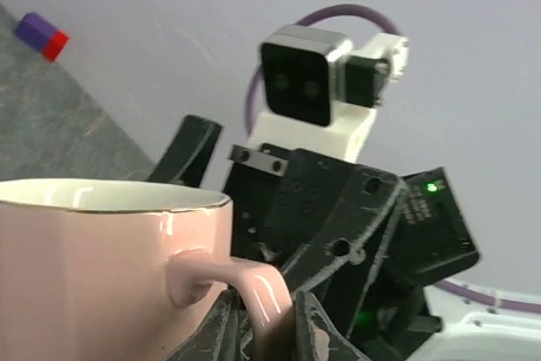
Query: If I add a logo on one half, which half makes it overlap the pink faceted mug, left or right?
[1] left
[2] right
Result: [1] left
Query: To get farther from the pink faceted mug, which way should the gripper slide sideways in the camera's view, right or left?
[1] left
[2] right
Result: [2] right
